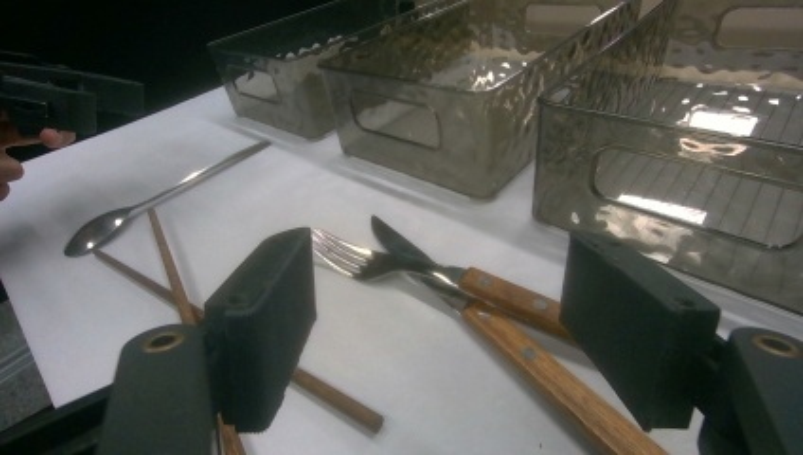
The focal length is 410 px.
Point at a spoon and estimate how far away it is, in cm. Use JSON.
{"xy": [101, 230], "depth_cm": 30.7}
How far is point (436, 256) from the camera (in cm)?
24.4
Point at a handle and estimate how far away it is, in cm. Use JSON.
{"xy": [612, 431], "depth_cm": 14.4}
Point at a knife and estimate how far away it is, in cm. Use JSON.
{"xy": [519, 302], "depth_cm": 18.7}
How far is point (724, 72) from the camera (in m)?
0.355
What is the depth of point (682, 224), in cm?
19.1
